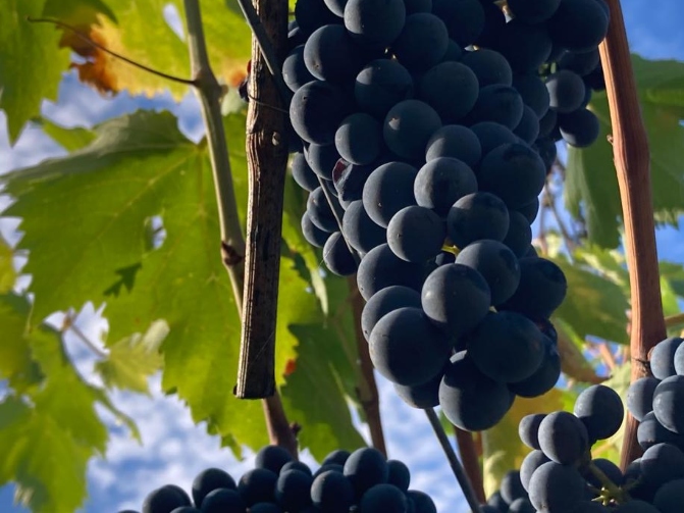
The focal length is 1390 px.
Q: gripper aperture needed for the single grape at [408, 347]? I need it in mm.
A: 16 millimetres.
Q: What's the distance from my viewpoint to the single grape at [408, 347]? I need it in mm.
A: 301 millimetres.
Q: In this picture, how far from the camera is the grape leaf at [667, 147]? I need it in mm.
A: 522 millimetres.
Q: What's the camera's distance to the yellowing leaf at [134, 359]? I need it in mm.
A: 644 millimetres.
